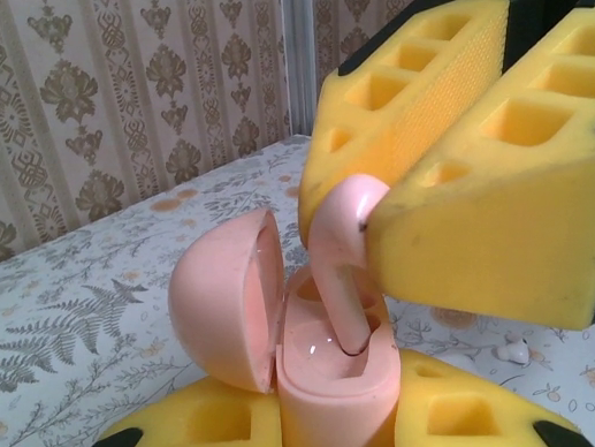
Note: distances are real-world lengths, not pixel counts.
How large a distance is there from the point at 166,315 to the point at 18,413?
0.125 metres

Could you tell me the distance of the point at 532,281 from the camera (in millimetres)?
64

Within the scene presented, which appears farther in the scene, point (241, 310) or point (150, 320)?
point (150, 320)

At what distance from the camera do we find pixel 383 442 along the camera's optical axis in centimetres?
6.8

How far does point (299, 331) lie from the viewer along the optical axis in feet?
0.256

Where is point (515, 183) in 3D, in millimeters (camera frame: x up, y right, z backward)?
(5, 29, -57)

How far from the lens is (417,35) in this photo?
0.095 metres

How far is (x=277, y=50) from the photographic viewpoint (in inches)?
31.92

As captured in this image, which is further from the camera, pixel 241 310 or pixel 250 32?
pixel 250 32

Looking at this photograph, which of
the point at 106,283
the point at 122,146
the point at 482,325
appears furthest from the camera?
the point at 122,146

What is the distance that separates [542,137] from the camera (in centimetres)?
6.5

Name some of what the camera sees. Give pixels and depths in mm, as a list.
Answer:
- case (337, 377): 73 mm
- earbud (342, 244): 69 mm

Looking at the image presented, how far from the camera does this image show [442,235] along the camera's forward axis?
0.202 feet

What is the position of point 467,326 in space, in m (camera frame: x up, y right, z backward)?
(-0.087, 0.144, -0.371)

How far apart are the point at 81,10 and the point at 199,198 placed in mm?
264

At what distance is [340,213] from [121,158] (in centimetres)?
60.8

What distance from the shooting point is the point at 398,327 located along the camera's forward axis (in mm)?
376
